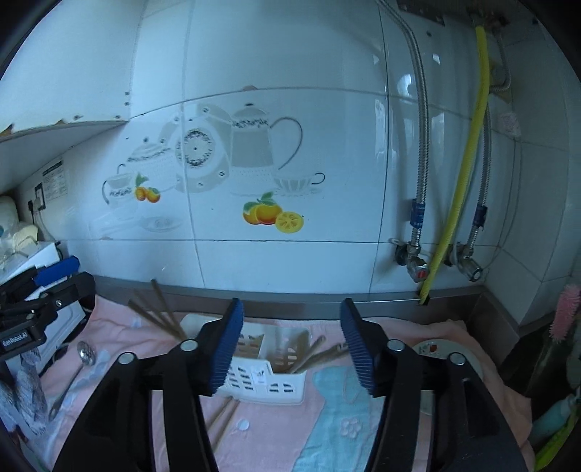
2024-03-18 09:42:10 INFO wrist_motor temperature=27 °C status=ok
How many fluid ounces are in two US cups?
16 fluid ounces

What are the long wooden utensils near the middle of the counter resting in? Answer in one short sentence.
They are resting in a white plastic basket.

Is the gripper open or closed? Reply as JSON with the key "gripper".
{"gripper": "open"}

How far is pixel column 387, row 215 to the yellow hose at column 459, row 188 in inches?
5.4

Which is closer to the camera if you compare pixel column 219, row 294 and the yellow hose at column 459, row 188?
yellow hose at column 459, row 188

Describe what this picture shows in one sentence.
A robot's black gripper reaches over a kitchen counter towards a white plastic basket of utensils, in front of a white tiled wall with fruit and kettle pictures and some hoses.

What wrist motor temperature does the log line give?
27 °C

Give me the range from the camera to the counter at column 276, row 428. I need it in inches.
10.6

